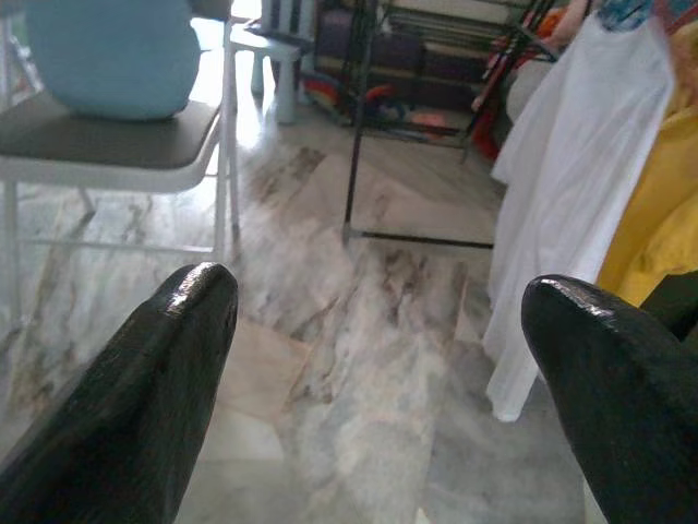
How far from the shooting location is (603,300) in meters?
0.082

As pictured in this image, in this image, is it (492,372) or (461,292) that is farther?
(461,292)

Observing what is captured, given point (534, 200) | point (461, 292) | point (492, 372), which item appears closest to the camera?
point (534, 200)

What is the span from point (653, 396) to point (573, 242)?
68.2 centimetres

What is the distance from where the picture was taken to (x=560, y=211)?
711 millimetres

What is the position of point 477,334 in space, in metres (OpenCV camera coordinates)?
(0.307, 0.185, 1.115)

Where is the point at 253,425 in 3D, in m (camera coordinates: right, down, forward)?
(-0.196, 0.316, 0.852)

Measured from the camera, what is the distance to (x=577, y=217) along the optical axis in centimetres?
67.3

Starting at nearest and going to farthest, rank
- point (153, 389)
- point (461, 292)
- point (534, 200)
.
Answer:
1. point (153, 389)
2. point (534, 200)
3. point (461, 292)

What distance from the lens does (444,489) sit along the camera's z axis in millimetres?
822

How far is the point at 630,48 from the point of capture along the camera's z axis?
0.623m

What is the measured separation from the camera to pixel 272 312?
106.0cm

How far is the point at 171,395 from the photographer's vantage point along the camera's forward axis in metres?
0.067

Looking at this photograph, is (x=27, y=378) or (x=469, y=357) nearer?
(x=27, y=378)

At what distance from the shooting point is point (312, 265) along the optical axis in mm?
1206

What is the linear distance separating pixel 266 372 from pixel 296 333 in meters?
0.123

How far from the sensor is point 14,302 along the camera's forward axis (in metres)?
0.944

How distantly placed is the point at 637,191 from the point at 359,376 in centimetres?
63.0

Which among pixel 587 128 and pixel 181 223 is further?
pixel 181 223

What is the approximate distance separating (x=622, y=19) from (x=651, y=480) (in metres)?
0.766

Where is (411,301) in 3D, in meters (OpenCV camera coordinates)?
(0.149, 0.106, 1.162)

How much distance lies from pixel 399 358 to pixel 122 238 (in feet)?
2.576

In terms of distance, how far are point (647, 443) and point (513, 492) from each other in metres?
0.915
